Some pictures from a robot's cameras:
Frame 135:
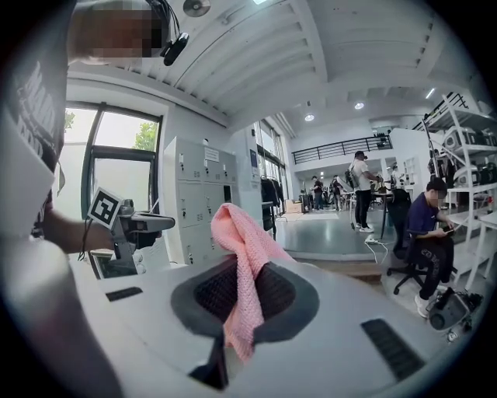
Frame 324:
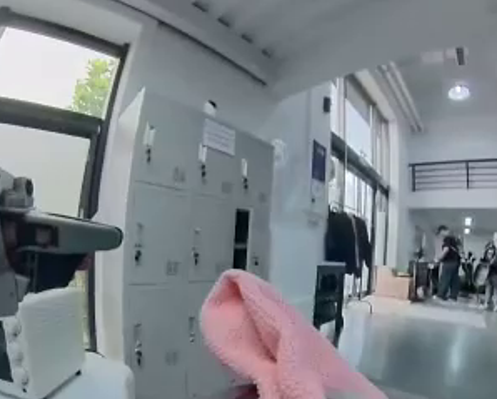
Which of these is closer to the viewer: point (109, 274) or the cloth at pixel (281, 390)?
The cloth at pixel (281, 390)

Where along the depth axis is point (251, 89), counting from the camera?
Around 226.9cm

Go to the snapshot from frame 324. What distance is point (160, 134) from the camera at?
Around 118.6cm

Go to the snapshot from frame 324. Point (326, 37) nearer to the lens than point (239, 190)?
No

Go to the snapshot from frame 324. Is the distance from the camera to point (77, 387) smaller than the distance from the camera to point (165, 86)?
Yes

